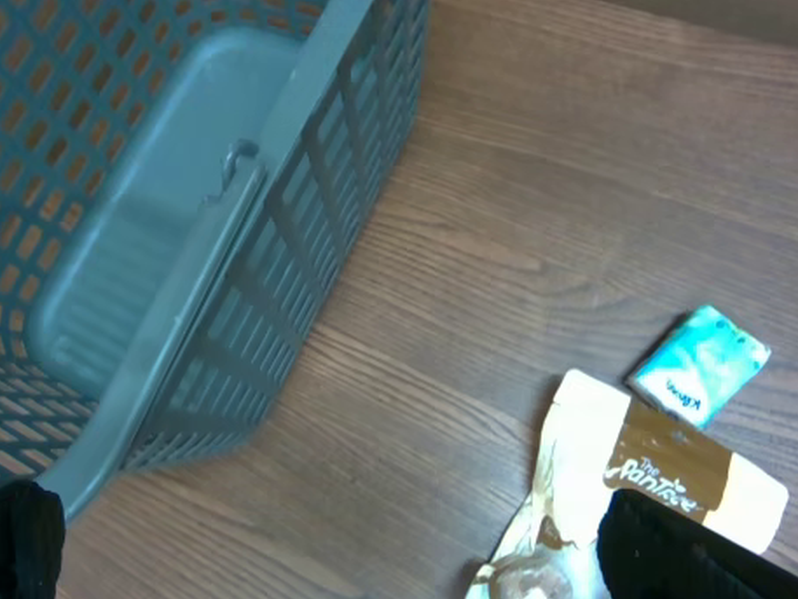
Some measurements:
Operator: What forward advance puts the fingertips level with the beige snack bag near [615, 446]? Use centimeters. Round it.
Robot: Around 21cm forward.
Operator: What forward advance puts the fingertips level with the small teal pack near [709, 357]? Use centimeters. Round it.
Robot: Around 26cm forward.
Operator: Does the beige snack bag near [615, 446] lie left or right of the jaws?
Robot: Right.
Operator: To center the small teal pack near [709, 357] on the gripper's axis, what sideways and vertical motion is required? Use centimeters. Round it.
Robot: It's 26cm right and 12cm down.
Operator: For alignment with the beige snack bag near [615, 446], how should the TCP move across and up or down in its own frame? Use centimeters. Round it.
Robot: Go 18cm right and 16cm down.
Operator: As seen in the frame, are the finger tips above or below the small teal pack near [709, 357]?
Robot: The finger tips appear below the small teal pack near [709, 357] in the frame.
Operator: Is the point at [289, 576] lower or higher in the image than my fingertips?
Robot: In the image, the point at [289, 576] appears lower than the fingertips.
